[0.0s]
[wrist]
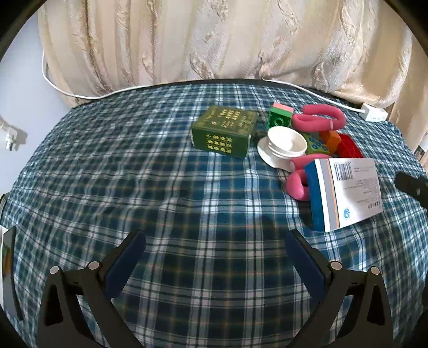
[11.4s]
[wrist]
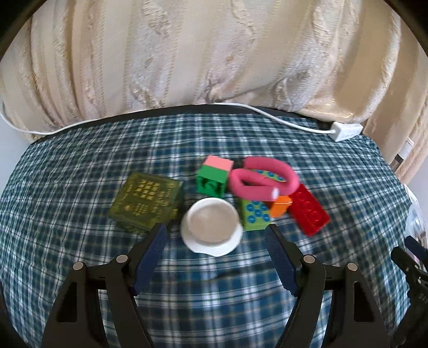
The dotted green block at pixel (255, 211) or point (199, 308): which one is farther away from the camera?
The dotted green block at pixel (255, 211)

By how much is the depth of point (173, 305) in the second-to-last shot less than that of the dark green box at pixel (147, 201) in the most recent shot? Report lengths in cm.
6.4 cm

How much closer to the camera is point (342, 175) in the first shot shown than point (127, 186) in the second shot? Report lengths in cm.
4.9 cm

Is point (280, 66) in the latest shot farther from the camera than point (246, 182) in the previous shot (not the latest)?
Yes

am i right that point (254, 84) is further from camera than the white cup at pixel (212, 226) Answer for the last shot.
Yes

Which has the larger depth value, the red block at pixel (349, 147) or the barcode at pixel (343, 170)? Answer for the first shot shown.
The red block

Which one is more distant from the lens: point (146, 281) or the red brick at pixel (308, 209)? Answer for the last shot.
The red brick at pixel (308, 209)

